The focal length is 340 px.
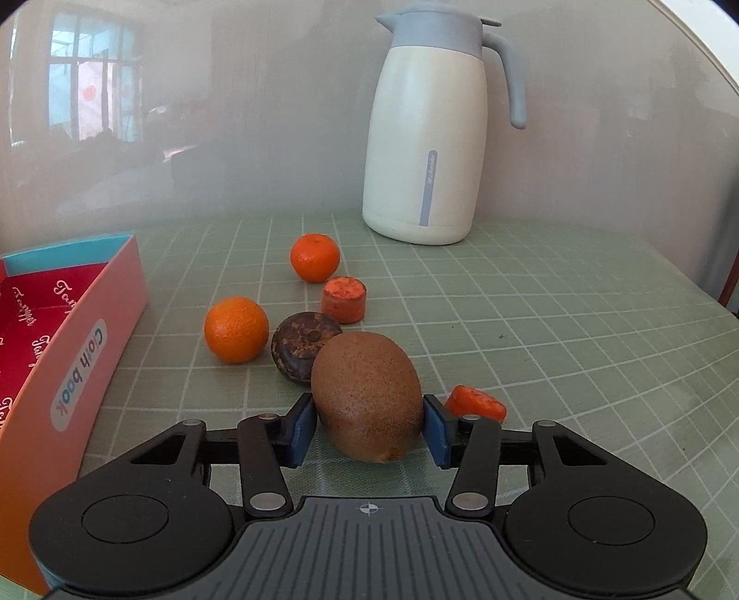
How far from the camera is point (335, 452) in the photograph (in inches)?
6.02

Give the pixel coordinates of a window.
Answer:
(88,79)

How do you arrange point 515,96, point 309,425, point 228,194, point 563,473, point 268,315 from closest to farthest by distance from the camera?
point 563,473 → point 309,425 → point 268,315 → point 515,96 → point 228,194

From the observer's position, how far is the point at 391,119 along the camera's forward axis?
30.0 cm

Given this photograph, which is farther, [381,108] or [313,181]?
[313,181]

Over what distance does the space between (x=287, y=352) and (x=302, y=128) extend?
1.085 feet

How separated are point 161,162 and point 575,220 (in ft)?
2.140

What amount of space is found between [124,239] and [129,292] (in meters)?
0.043

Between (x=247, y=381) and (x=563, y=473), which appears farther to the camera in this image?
(x=247, y=381)

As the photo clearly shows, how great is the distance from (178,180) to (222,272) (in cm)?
21.5

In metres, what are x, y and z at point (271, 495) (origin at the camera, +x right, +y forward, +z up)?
(-0.020, 0.063, -0.036)

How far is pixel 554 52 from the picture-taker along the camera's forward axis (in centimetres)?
34.0

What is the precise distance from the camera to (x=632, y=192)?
0.486 m

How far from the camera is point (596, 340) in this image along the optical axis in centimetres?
24.1

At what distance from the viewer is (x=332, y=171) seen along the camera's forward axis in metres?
0.419

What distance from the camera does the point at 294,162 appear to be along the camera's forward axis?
40.4 cm

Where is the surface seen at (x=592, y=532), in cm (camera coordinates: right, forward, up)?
(4.1, 4.4, -3.9)

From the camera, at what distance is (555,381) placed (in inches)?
7.93
